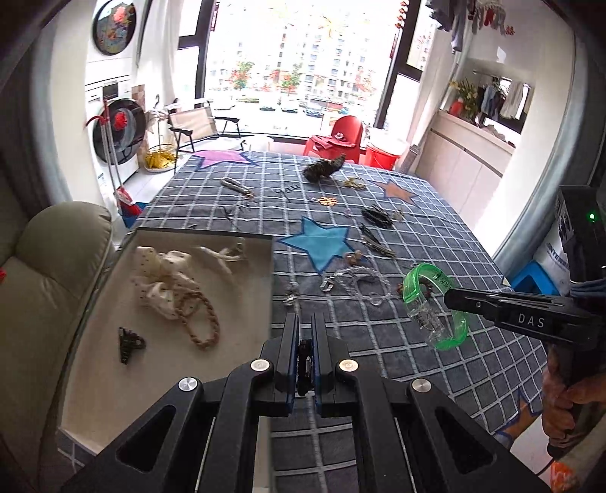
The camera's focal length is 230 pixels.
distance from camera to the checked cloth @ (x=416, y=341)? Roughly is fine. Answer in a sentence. The scene depth at the checked cloth @ (x=416, y=341) is 262 mm.
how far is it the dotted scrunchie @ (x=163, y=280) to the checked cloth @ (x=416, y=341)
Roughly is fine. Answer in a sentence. As the crow flies, the dotted scrunchie @ (x=163, y=280) to the checked cloth @ (x=416, y=341) is 316 mm.
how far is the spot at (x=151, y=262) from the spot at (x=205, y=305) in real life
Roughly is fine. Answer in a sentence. The 3D distance between the spot at (x=205, y=305) and the spot at (x=151, y=262) comes to 83 mm.
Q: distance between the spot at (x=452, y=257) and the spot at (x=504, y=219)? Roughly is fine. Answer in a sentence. The distance from the spot at (x=452, y=257) to the spot at (x=504, y=219) is 1118 mm.
